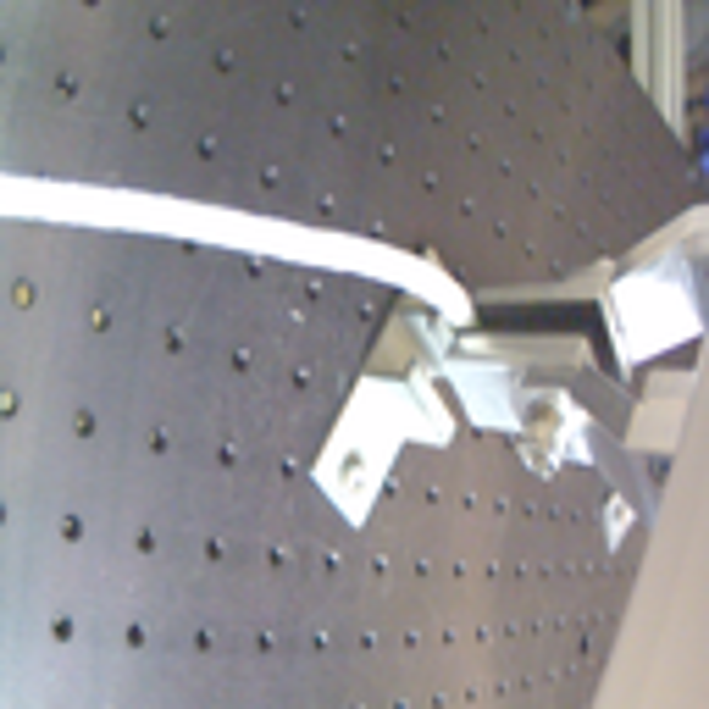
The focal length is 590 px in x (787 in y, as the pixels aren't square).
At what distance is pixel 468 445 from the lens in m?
0.26

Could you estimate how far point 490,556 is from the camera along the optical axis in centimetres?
27.2

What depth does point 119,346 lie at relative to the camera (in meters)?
0.17

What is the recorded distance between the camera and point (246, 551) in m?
0.20

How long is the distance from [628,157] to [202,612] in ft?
1.09

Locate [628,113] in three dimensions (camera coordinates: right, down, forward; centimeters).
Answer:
(18.7, -12.4, 35.7)

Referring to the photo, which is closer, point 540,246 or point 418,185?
point 418,185

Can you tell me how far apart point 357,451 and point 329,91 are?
10.2 cm

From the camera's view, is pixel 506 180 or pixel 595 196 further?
pixel 595 196

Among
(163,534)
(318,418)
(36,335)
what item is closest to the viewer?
(36,335)

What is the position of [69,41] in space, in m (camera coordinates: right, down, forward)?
(-0.085, -0.072, 0.156)

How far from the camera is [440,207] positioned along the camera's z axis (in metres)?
0.25

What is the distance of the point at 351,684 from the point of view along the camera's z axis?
223 millimetres

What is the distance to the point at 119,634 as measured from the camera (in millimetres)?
168

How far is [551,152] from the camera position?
11.77 inches

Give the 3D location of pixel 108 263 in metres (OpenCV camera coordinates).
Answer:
(-0.073, -0.022, 0.166)

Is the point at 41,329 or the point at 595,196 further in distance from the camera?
the point at 595,196

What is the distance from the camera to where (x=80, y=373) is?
0.531 feet

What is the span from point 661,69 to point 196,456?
1.539 ft

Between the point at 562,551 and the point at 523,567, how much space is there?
3.6cm

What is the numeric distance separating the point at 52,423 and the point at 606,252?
0.31m

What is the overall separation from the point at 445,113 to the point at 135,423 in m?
0.16

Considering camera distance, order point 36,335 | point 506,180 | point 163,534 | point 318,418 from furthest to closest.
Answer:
1. point 506,180
2. point 318,418
3. point 163,534
4. point 36,335
